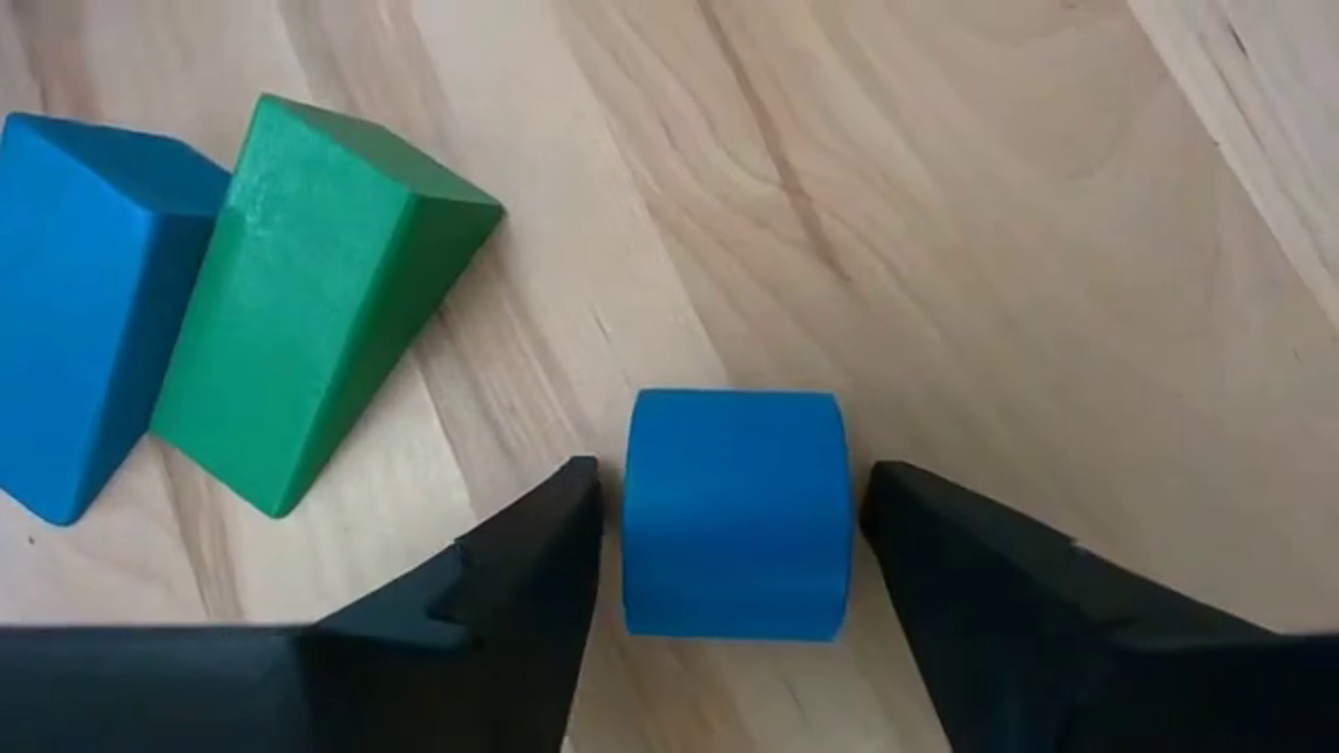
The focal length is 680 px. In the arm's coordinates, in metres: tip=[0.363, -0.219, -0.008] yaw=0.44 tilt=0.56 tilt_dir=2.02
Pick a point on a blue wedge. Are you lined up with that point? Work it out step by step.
Blue wedge: at (95, 304)
Spot straight below the gripper: (737, 502)
Offset right in the image ~ -0.092 m
Offset up in the image ~ 0.027 m
Image right, in the arm's axes = (cos(yaw), sin(yaw)) = (cos(0.44), sin(0.44)) = (0.905, 0.426)
Image up, in the arm's axes = (-sin(yaw), cos(yaw)) = (-0.426, 0.905)
Move = offset right * image right + offset up * image up = -0.092 * (0.905, 0.426) + 0.027 * (-0.426, 0.905) = (-0.095, -0.015) m
Goal = tip + move = (0.363, -0.219) + (-0.095, -0.015) = (0.268, -0.234) m
Length of the move = sqrt((-0.095)**2 + (-0.015)**2) = 0.096 m
Lined up (within 0.02 m)? 0.096 >= 0.02, so no
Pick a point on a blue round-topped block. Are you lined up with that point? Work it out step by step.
Blue round-topped block: at (737, 513)
Spot straight below the gripper: (737, 502)
Offset right in the image ~ -0.002 m
Offset up in the image ~ -0.002 m
Image right, in the arm's axes = (cos(yaw), sin(yaw)) = (cos(0.44), sin(0.44)) = (0.905, 0.426)
Image up, in the arm's axes = (-sin(yaw), cos(yaw)) = (-0.426, 0.905)
Move = offset right * image right + offset up * image up = -0.002 * (0.905, 0.426) + (-0.002) * (-0.426, 0.905) = (-0.001, -0.003) m
Goal = tip + move = (0.363, -0.219) + (-0.001, -0.003) = (0.362, -0.222) m
Length of the move = sqrt((-0.001)**2 + (-0.003)**2) = 0.003 m
Lined up (within 0.02 m)? 0.003 < 0.02, so yes
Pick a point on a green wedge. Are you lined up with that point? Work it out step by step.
Green wedge: at (314, 295)
Spot straight below the gripper: (737, 502)
Offset right in the image ~ -0.061 m
Offset up in the image ~ 0.028 m
Image right, in the arm's axes = (cos(yaw), sin(yaw)) = (cos(0.44), sin(0.44)) = (0.905, 0.426)
Image up, in the arm's axes = (-sin(yaw), cos(yaw)) = (-0.426, 0.905)
Move = offset right * image right + offset up * image up = -0.061 * (0.905, 0.426) + 0.028 * (-0.426, 0.905) = (-0.067, -0.001) m
Goal = tip + move = (0.363, -0.219) + (-0.067, -0.001) = (0.296, -0.220) m
Length of the move = sqrt((-0.067)**2 + (-0.001)**2) = 0.067 m
Lined up (within 0.02 m)? 0.067 >= 0.02, so no
